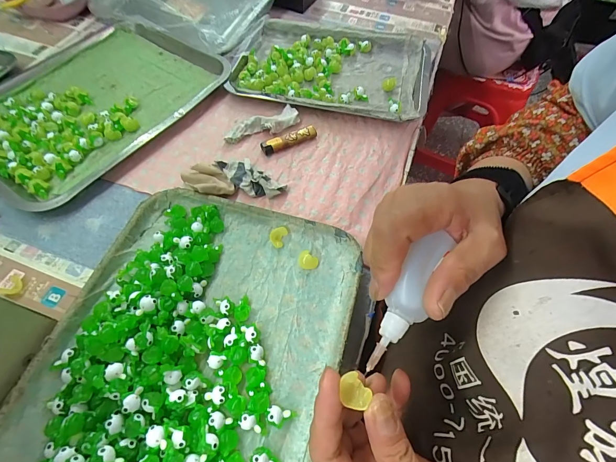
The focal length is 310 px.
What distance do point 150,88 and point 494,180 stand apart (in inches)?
19.60

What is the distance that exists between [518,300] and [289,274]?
0.208m

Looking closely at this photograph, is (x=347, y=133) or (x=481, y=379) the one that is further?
(x=347, y=133)

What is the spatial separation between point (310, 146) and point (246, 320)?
25.4 cm

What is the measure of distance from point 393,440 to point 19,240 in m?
0.435

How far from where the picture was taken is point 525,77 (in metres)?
0.936

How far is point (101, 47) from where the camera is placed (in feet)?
1.759

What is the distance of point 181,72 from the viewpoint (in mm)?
506

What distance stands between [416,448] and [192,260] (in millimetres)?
263

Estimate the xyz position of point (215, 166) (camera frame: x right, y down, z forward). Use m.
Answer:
(-0.119, -0.082, 0.403)

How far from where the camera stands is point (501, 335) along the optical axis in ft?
0.716

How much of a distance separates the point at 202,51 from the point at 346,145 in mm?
284

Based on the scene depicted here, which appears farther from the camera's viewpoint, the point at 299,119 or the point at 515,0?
the point at 515,0

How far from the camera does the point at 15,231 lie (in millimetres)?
365

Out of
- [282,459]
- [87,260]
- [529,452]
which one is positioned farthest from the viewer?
[87,260]

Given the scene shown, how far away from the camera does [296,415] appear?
0.272 m

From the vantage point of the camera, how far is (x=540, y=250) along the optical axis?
0.204 m

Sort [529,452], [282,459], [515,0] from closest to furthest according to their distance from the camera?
[529,452]
[282,459]
[515,0]

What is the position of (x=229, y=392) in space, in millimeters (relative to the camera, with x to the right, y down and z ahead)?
(-68, 139, 271)

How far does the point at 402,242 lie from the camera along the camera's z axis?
7.45 inches

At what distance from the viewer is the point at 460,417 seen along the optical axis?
0.251m

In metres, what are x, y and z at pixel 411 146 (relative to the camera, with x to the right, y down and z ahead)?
(0.152, -0.124, 0.459)

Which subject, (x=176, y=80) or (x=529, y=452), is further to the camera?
(x=176, y=80)
